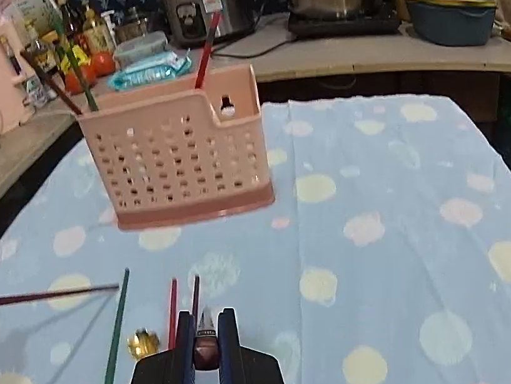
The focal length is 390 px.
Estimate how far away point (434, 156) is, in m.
0.427
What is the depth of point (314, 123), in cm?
55.4
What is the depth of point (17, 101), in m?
0.807
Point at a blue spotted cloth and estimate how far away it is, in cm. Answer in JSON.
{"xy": [404, 280], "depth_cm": 30.2}
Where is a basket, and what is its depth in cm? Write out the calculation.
Pixel: (179, 153)
Endpoints: (98, 169), (263, 133)
Span in the image = √((263 - 98)² + (169 - 133)²) = 169 px
True span ≈ 18.1 cm
Depth = focal length · true span / span in the image = 390 · 18.1 / 169 = 41.8 cm
